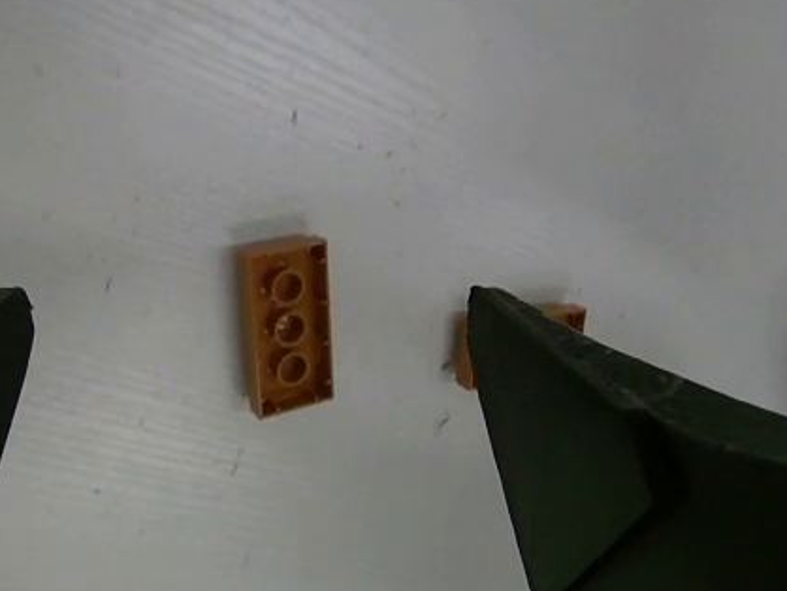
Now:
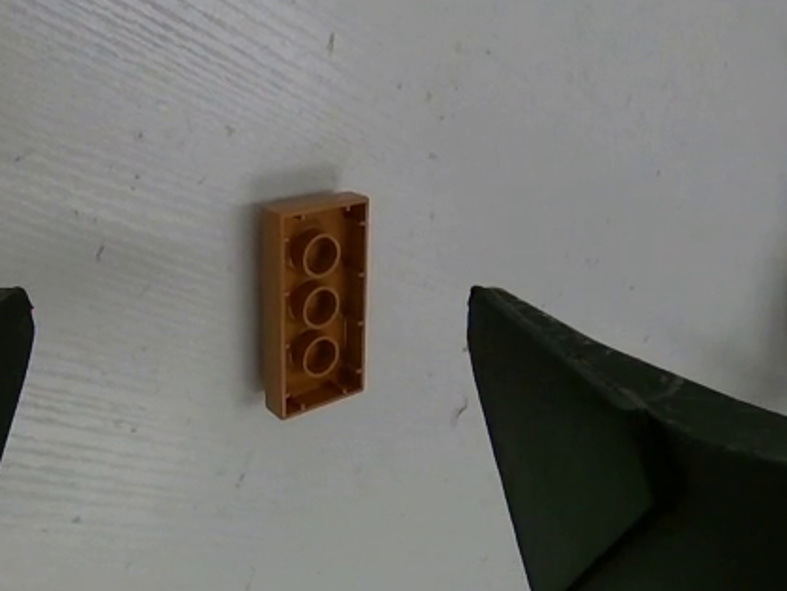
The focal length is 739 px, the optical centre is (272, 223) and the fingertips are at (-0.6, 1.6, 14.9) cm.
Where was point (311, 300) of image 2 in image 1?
[281, 323]
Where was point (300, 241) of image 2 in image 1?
[271, 276]
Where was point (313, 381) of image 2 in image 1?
[289, 389]
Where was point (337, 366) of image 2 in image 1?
[310, 377]
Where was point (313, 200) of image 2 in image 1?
[280, 243]
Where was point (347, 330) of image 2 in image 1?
[318, 347]
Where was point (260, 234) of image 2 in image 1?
[238, 270]
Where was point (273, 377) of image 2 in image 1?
[253, 385]
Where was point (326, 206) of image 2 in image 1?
[291, 247]
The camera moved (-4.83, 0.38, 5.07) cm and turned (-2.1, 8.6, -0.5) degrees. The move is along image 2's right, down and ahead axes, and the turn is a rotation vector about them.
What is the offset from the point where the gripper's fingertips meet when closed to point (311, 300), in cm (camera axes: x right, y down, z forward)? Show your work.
Match in image 1: (281, 323)
Lens distortion: small
Without the rotation = (281, 323) rotated by (2.1, -8.6, 0.5) degrees = (169, 296)
Disparity in x = 169 - 311 = -142 px
Pixels from centre = 169 - 272 = -103 px
Depth = (focal length * move right - pixels from centre * move ahead) / disparity = (739 * (-4.83) - (-103) * 5.07) / (-142) = (-3569.37 - (-522.21)) / (-142) = -3047.16 / (-142) = 21.5 cm
Right of the camera = (x - centre x) * depth / focal length = (311 - 272) * 21.5 / 739 = 1.1 cm
Down from the camera = (y - centre y) * depth / focal length = (300 - 223) * 21.5 / 739 = 2.2 cm
Offset = (right, down, depth) - fingertips = (1.1, 2.2, 21.5) - (-0.6, 1.6, 14.9) = (1.7, 0.6, 6.6) cm
Between the fingers? no
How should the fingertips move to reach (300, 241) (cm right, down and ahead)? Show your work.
Match in image 1: (271, 276)
Lens distortion: small
Without the rotation = (271, 276) rotated by (2.1, -8.6, 0.5) degrees = (159, 249)
Disparity in x = 159 - 300 = -141 px
Pixels from centre = 159 - 272 = -113 px
Depth = (focal length * move right - pixels from centre * move ahead) / disparity = (739 * (-4.83) - (-113) * 5.07) / (-141) = (-3569.37 - (-572.91)) / (-141) = -2996.46 / (-141) = 21.3 cm
Right of the camera = (x - centre x) * depth / focal length = (300 - 272) * 21.3 / 739 = 0.8 cm
Down from the camera = (y - centre y) * depth / focal length = (241 - 223) * 21.3 / 739 = 0.5 cm
Offset = (right, down, depth) - fingertips = (0.8, 0.5, 21.3) - (-0.6, 1.6, 14.9) = (1.4, -1.1, 6.4) cm
Between the fingers? no
